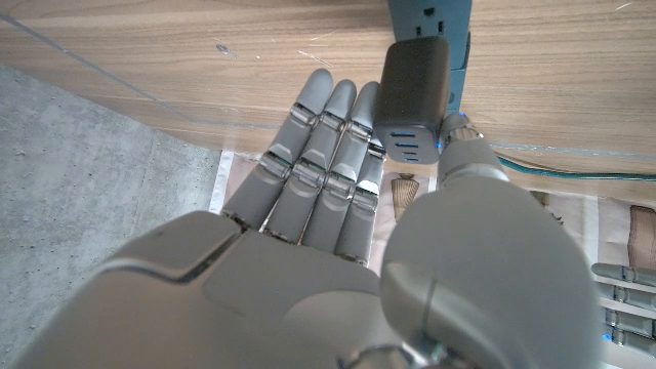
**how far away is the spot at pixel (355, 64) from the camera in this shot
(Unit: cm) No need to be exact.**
24 cm.

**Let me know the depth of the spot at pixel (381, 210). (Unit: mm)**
662 mm.

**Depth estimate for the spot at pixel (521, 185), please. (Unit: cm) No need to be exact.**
55 cm.

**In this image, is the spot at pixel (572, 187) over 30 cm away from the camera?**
Yes.

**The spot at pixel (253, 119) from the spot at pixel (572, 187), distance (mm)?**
698 mm.

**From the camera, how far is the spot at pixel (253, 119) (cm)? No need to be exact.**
45 cm.

